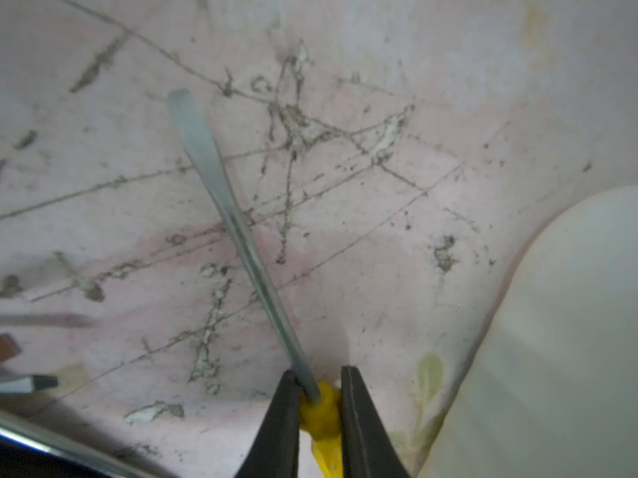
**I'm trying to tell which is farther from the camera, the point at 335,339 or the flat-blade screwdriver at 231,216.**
the point at 335,339

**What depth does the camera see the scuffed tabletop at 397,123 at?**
8.0 centimeters

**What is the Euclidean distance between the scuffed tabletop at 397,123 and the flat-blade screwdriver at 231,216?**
5.5 centimeters

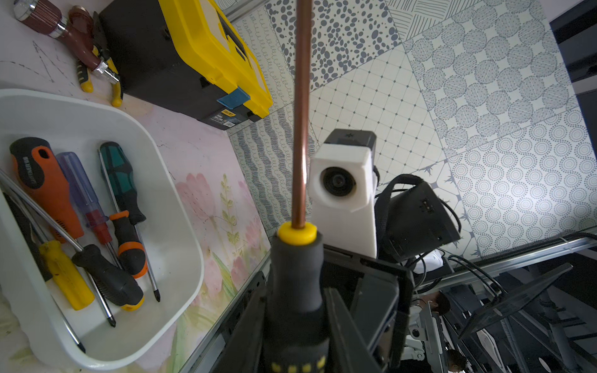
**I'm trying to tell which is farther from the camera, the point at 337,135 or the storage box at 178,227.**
the storage box at 178,227

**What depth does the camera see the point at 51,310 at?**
15.2 centimeters

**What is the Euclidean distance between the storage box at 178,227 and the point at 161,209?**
3.6 centimeters

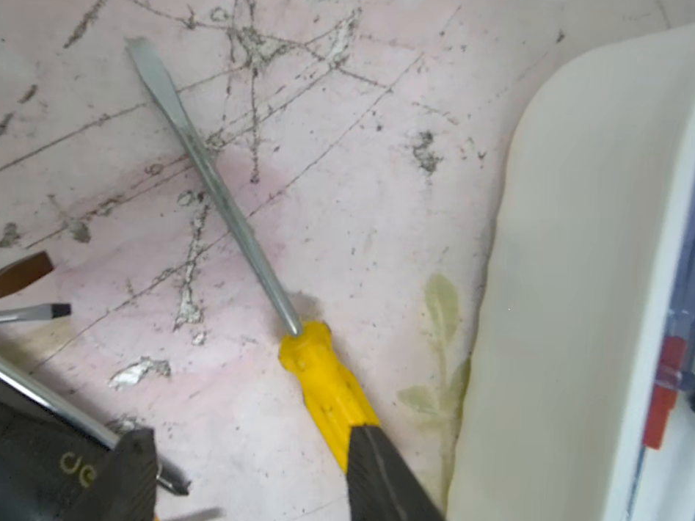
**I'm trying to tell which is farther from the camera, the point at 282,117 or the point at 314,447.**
the point at 314,447

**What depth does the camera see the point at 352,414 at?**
16.0 centimeters

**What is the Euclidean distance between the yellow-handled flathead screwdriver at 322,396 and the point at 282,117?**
7.9 centimeters

